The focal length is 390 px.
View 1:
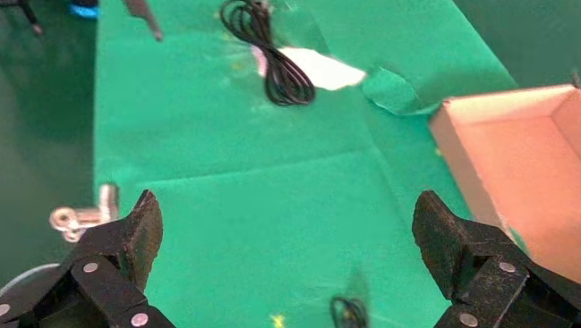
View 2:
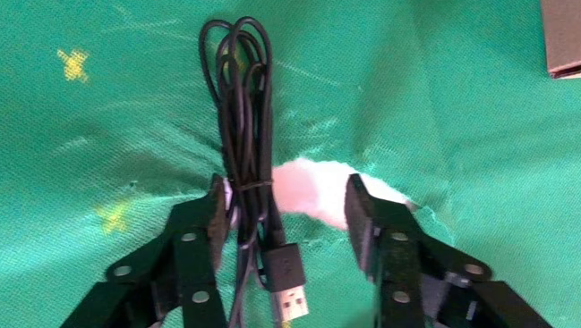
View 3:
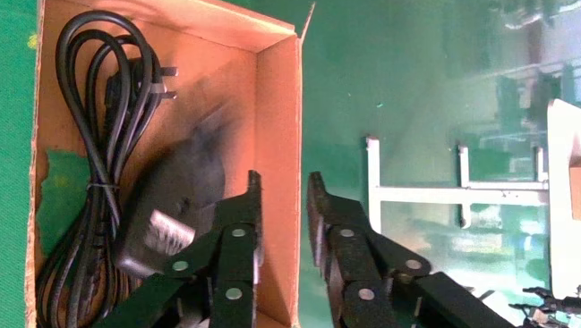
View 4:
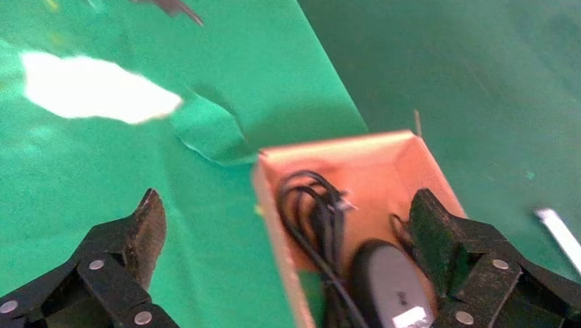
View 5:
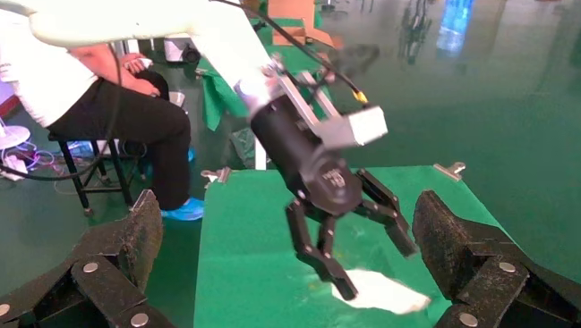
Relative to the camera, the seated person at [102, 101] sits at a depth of 48.1 inches.
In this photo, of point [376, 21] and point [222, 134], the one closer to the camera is point [222, 134].
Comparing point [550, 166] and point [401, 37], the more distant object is point [401, 37].
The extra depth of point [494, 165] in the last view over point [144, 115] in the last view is 34.0 inches.
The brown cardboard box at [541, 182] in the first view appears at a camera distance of 19.0 inches.
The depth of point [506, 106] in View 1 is 20.0 inches.
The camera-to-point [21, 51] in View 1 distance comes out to 56.1 inches.
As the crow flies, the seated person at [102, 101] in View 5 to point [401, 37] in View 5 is 133.8 inches.
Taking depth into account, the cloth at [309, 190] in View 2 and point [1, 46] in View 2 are 5.6 inches apart.
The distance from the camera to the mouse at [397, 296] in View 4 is 13.6 inches.
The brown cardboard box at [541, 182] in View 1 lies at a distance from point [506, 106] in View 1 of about 4.0 inches.
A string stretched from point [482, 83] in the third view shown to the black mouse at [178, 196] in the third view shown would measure 100.5 inches.
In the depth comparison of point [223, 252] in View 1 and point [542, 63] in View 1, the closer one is point [223, 252] in View 1.
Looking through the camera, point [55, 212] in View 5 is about 69.1 inches away.
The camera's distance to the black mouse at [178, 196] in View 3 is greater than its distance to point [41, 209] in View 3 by 1.7 inches.
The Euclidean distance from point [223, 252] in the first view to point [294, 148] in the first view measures 6.1 inches.
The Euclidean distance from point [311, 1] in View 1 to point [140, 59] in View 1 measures 11.7 inches.
